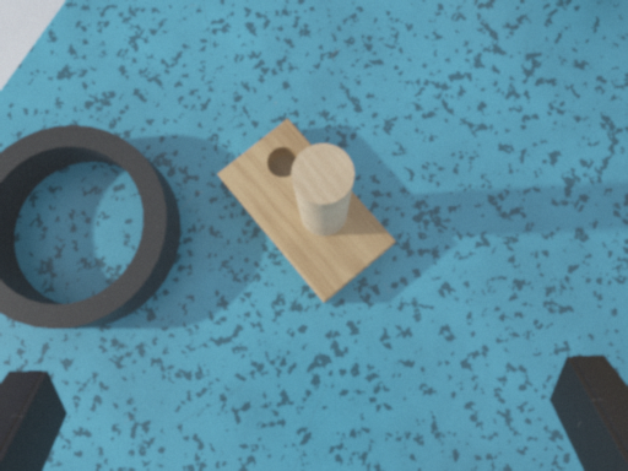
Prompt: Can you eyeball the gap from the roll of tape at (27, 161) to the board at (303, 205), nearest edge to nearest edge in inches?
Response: 1.0

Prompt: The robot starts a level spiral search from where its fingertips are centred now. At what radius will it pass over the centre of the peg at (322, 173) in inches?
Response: 2.6

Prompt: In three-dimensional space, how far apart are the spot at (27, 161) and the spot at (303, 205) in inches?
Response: 5.8

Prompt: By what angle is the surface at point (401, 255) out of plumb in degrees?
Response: 90

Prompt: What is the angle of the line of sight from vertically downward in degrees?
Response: 10

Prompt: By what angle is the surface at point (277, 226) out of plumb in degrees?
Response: 90

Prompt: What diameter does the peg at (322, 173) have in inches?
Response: 0.9

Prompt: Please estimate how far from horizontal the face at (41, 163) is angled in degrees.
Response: 90

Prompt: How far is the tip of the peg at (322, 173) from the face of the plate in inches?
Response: 2.6

